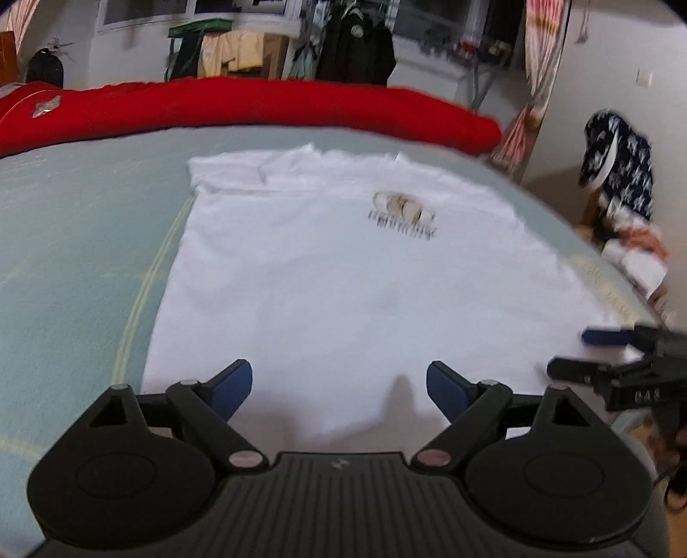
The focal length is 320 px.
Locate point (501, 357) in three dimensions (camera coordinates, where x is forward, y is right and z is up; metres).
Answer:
(0.212, 0.117, -0.049)

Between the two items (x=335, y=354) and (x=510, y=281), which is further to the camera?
(x=510, y=281)

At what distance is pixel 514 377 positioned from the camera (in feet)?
0.65

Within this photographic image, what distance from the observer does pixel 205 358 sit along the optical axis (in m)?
0.17

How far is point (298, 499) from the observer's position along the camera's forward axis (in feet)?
0.16

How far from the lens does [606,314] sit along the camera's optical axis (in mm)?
300

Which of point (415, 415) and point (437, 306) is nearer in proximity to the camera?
point (415, 415)

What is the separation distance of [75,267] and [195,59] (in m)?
1.79

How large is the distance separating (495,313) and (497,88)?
2.48 metres

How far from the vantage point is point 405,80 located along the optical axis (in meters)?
2.21

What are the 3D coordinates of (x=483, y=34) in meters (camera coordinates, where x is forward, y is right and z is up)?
(1.915, 1.231, 2.233)

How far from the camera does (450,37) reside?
1866 mm

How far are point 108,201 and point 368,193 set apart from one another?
325 mm

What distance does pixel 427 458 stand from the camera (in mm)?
61

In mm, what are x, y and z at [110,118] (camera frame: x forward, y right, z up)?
(533, -554, 410)

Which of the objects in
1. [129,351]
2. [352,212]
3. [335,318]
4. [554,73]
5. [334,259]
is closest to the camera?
[129,351]

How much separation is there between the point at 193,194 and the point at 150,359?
0.23m

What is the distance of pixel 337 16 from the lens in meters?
1.26

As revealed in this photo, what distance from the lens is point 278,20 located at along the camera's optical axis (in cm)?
168.5

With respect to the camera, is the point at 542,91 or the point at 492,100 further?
the point at 492,100

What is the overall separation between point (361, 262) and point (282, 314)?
93 mm

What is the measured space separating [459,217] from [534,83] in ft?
6.24

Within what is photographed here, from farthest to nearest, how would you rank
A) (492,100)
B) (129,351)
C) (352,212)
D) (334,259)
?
(492,100) > (352,212) > (334,259) > (129,351)
